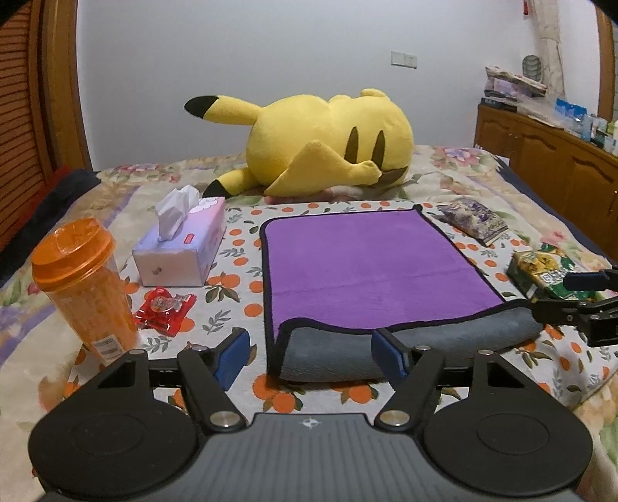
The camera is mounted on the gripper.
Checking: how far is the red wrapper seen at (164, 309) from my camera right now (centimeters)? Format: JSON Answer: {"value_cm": 28.4}
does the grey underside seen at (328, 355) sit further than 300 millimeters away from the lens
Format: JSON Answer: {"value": false}
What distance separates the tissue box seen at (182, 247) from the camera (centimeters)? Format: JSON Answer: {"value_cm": 30.8}
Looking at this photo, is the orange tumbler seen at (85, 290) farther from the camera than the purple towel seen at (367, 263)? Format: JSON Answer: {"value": false}
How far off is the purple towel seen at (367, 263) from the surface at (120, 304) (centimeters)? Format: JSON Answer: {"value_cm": 29.5}
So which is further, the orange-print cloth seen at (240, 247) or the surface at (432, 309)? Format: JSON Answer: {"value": "orange-print cloth seen at (240, 247)"}
